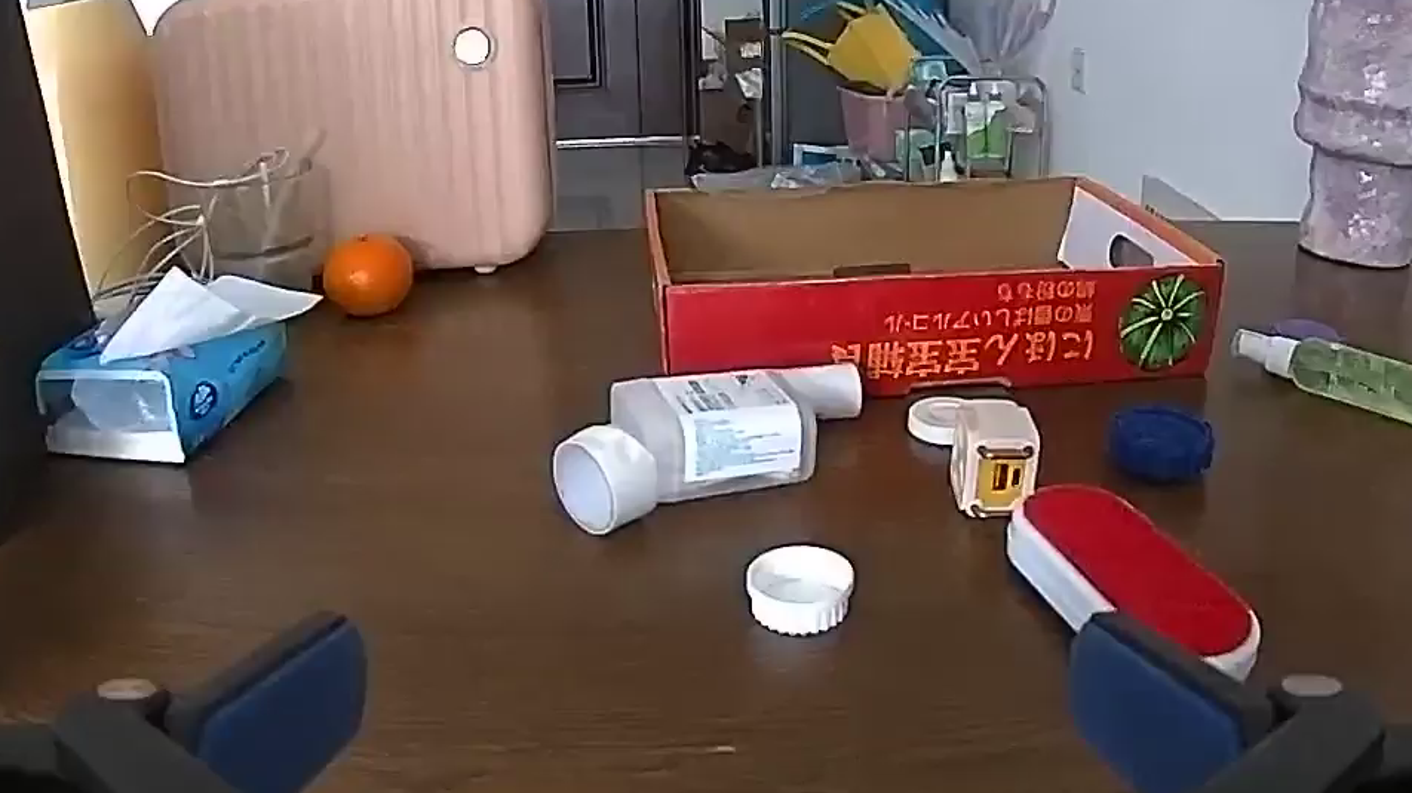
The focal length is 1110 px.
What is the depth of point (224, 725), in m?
0.099
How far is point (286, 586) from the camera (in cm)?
44.7
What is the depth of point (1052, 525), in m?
0.428
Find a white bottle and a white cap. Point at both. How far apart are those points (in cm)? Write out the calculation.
White bottle: pixel (693, 436), depth: about 49.3 cm
White cap: pixel (601, 470), depth: about 46.9 cm
Difference in the image plane: about 4.1 cm
Depth difference = 49.3 - 46.9 = 2.4 cm
Straight-line distance = sqrt(difference in the image plane^2 + depth difference^2) = sqrt(4.1^2 + 2.4^2) = 4.8 cm
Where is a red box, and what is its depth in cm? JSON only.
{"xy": [1022, 282], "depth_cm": 59.3}
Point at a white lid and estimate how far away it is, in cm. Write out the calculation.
Location: (800, 590)
Edges: (748, 590), (852, 590)
Size in the image = 852 - 748 = 104 px
Real size: about 4.1 cm
Depth = focal length * real size / size in the image = 1110 * 4.1 / 104 = 43.8 cm
